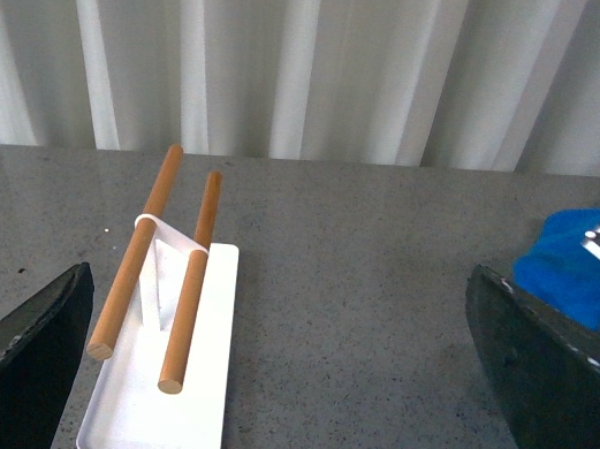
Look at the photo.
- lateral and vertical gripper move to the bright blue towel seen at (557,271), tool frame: Right 11.4 inches; down 8.1 inches.
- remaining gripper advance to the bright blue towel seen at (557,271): 9.6 inches.
